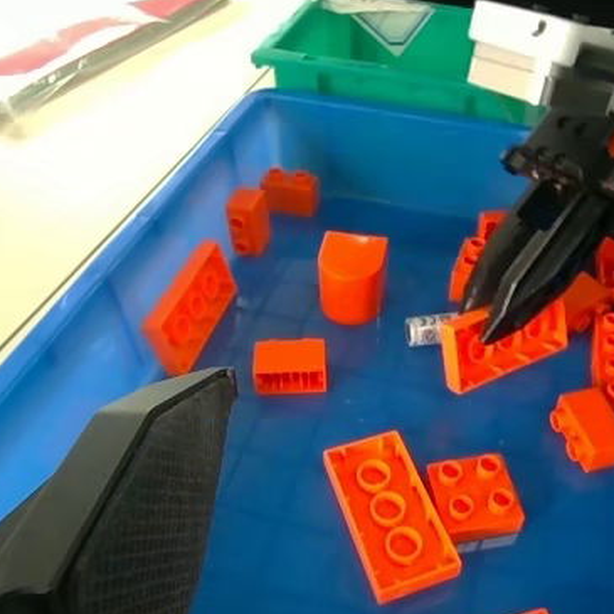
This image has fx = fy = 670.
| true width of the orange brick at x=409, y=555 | 2.9 cm |
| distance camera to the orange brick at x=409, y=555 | 22.1 cm |
